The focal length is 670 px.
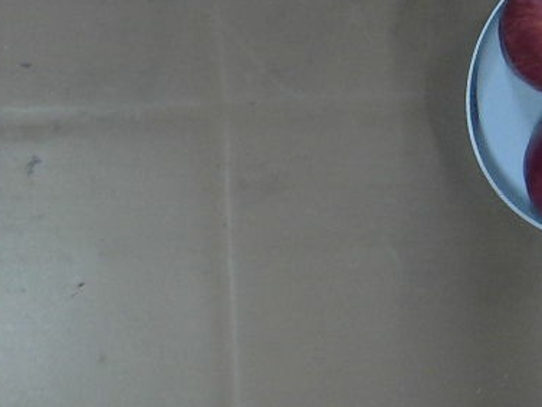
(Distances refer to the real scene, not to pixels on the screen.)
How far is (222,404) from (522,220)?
22.9 cm

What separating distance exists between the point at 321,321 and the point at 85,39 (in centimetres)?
23.1

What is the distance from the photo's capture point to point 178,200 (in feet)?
1.376

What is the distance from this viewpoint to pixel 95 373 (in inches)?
16.89

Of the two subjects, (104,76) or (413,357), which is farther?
(413,357)

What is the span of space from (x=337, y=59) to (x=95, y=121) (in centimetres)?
15.4

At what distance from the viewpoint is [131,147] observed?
0.413m

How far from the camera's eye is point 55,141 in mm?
409

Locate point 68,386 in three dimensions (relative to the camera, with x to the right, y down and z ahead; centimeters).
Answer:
(-13.3, 12.0, 42.9)

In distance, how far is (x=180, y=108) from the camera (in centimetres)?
41.2

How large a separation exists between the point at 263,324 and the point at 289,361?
31 mm

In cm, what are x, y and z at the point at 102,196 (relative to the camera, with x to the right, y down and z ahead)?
(-10.6, -0.5, 41.5)

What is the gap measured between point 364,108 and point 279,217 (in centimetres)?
8.6

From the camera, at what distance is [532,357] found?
17.71 inches

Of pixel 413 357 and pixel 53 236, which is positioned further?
pixel 413 357

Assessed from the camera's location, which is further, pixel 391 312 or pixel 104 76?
pixel 391 312

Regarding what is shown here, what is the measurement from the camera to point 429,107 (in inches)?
16.67

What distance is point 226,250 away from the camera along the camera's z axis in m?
0.425

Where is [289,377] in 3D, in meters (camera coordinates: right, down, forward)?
(0.012, 0.115, 0.439)

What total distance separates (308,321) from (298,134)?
121 mm

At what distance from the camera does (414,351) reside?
443mm
